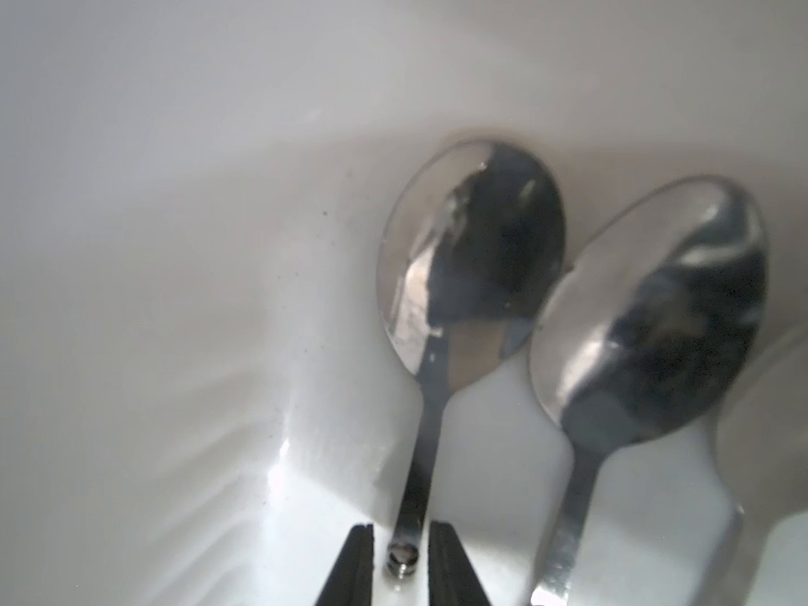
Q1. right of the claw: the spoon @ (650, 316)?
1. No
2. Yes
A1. 2

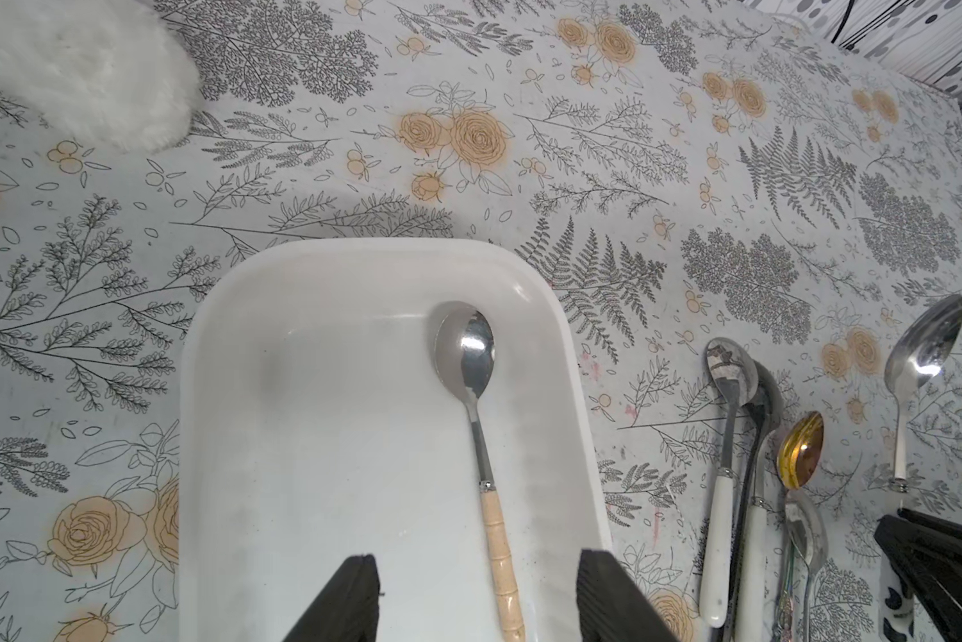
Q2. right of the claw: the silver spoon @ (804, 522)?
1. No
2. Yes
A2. 2

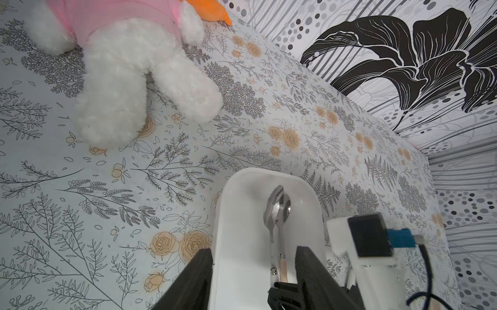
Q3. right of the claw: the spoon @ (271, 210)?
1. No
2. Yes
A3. 2

